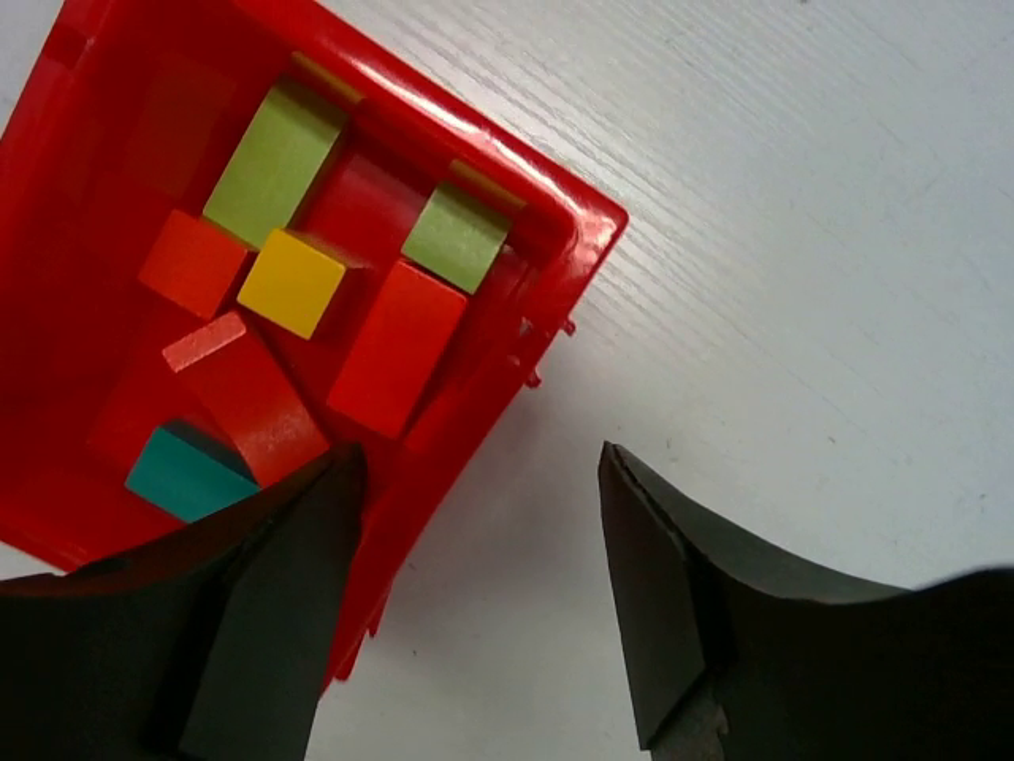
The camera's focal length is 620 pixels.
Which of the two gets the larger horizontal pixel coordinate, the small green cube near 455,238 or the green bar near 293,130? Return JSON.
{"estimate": "the small green cube"}
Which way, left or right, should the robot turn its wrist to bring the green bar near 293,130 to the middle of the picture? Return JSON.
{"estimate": "left"}
